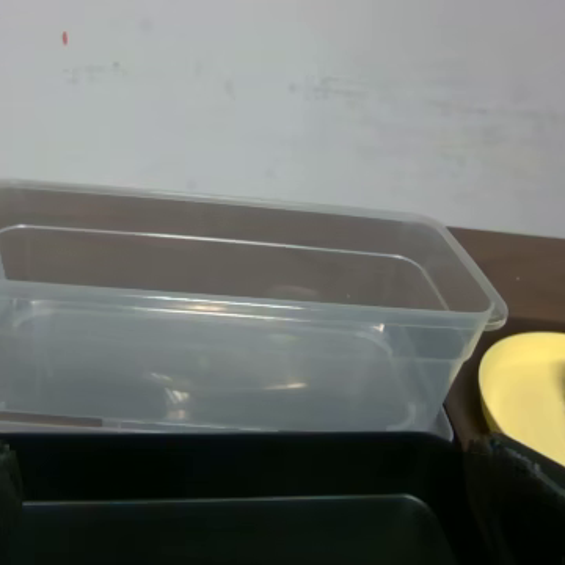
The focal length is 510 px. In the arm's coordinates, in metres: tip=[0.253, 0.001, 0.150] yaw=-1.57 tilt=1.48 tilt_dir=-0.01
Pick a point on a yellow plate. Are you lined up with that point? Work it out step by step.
Yellow plate: pixel (529, 363)
Going straight down, the gripper lands: below the image
Gap right in the image ≈ 0.243 m
Gap up in the image ≈ 0.238 m
Image right, in the arm's axes = (cos(yaw), sin(yaw)) = (cos(-1.57), sin(-1.57)) = (0.001, -1.000)
Image up, in the arm's axes = (-sin(yaw), cos(yaw)) = (1.000, 0.001)
Move = gap right * image right + gap up * image up = 0.243 * (0.001, -1.000) + 0.238 * (1.000, 0.001) = (0.238, -0.243) m
New position = tip + move = (0.253, 0.001) + (0.238, -0.243) = (0.491, -0.242) m
Length of the move = sqrt(0.238^2 + (-0.243)^2) = 0.340 m
Lined up (within 0.02 m)? 0.340 >= 0.02, so no
